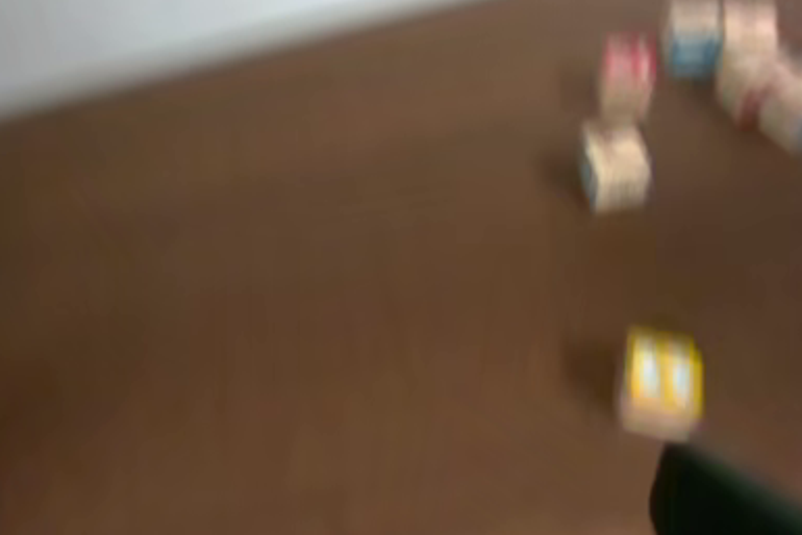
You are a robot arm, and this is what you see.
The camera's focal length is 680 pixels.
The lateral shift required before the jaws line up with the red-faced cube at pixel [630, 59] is 20.2 centimeters right.
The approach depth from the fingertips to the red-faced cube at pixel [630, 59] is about 38.6 centimeters.
